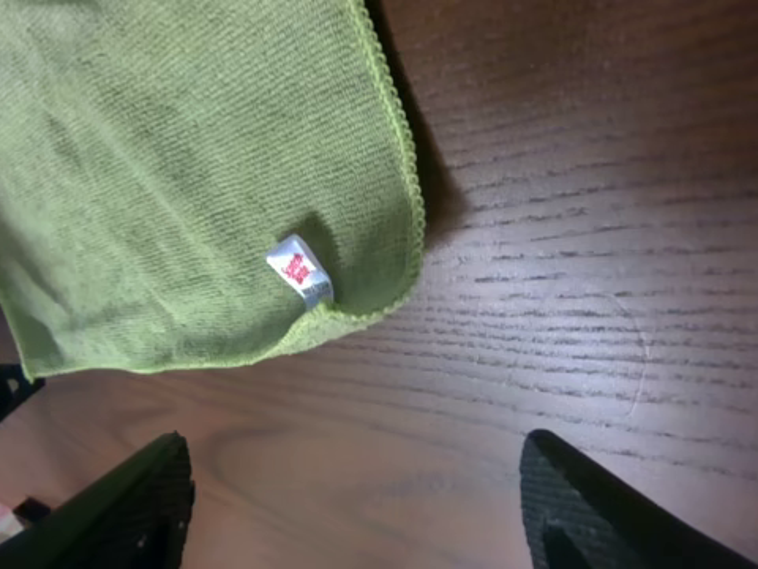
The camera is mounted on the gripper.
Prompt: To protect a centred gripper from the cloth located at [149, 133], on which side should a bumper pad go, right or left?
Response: Left

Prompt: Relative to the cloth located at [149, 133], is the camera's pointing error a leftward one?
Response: No

